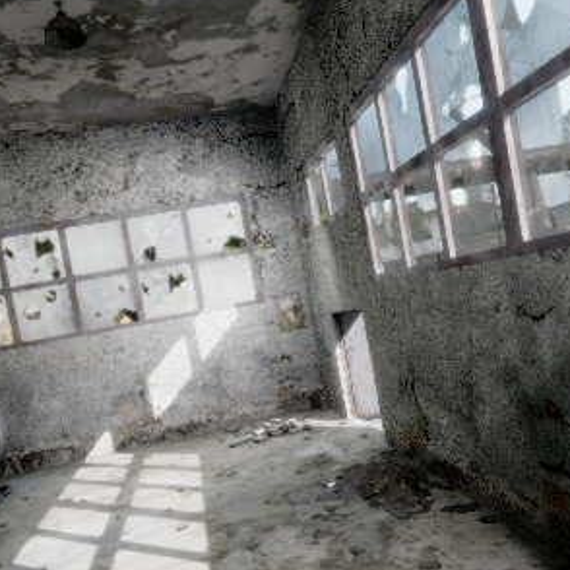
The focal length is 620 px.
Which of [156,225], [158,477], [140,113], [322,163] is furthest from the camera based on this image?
[156,225]

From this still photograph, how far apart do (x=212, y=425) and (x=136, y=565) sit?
691 cm

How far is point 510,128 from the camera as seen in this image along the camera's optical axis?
202 inches

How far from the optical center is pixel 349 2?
812cm

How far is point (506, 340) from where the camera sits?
5522 mm

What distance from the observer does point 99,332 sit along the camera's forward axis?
13396 millimetres

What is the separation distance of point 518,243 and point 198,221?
15.3 metres

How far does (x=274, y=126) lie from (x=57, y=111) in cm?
461

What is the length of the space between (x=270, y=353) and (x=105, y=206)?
15.8ft

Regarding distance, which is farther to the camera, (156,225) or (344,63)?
(156,225)

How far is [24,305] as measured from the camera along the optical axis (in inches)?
1366

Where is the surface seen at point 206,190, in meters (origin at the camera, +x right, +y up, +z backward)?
(-1.74, 2.03, -13.88)

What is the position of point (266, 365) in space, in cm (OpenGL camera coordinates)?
(-42, -185, -1388)

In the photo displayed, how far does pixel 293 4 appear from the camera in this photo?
9.58m

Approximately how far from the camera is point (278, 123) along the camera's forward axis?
551 inches

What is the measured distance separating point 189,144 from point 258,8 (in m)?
4.82

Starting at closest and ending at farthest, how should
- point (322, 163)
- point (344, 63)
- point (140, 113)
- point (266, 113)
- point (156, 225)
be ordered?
point (344, 63)
point (322, 163)
point (140, 113)
point (266, 113)
point (156, 225)

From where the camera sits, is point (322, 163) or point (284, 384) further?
point (284, 384)

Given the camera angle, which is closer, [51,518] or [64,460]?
[51,518]

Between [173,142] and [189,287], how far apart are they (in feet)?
74.8

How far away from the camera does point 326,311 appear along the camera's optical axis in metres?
12.5

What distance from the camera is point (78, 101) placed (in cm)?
1182

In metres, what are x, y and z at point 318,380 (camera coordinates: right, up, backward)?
(0.77, -2.23, -14.04)
